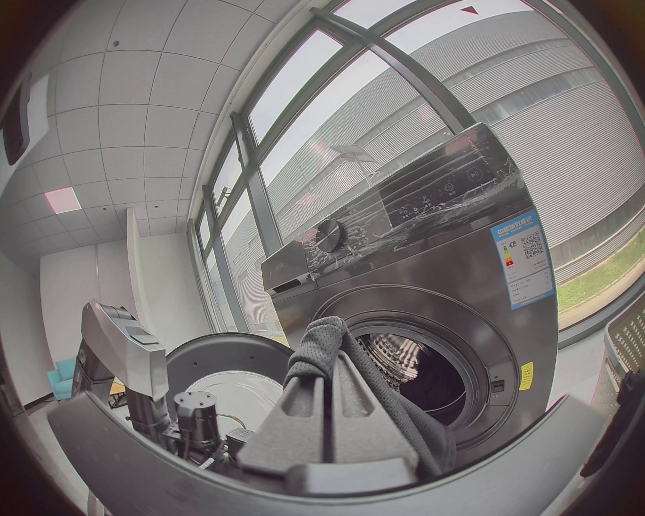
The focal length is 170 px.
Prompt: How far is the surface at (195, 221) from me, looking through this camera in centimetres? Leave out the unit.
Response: 335

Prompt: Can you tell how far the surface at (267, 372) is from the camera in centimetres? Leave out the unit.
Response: 35

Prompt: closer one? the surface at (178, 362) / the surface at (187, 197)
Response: surface at (178, 362)

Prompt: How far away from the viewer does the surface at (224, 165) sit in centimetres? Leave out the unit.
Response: 214

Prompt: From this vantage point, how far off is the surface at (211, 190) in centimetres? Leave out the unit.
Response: 262

